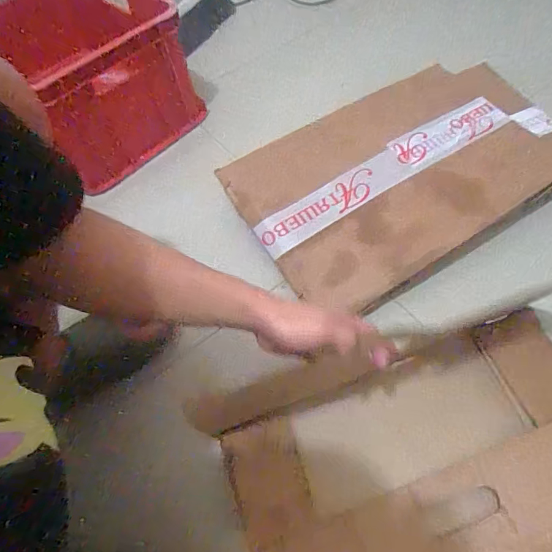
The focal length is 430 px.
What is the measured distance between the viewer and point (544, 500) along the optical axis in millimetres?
517

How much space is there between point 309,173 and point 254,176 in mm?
110

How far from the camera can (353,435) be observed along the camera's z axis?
60.6 centimetres

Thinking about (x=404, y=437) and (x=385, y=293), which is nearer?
(x=404, y=437)

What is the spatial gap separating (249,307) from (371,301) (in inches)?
12.95

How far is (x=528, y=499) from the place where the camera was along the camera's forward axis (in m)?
0.523

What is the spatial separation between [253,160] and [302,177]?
0.333 ft

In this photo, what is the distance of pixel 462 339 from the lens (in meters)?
0.640

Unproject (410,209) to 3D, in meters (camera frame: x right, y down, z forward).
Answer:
(0.234, -0.117, 0.722)

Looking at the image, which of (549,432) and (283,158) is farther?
(283,158)

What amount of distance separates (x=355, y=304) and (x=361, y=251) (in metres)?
0.092

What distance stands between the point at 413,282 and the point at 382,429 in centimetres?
24.1

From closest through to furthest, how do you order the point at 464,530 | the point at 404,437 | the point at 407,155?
the point at 464,530 → the point at 404,437 → the point at 407,155

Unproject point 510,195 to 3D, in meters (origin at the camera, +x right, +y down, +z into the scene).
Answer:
(0.404, -0.140, 0.702)

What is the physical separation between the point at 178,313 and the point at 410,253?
41.4 cm

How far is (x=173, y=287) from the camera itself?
0.434 metres

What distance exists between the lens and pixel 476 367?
617 millimetres

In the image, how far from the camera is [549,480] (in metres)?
0.526

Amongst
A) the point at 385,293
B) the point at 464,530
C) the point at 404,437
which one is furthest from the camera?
the point at 385,293

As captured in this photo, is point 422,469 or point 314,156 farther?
point 314,156

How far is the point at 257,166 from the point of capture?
0.843 meters

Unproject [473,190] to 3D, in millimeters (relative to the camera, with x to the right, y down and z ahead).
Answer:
(347, -151, 720)

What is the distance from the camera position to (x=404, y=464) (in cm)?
58.0
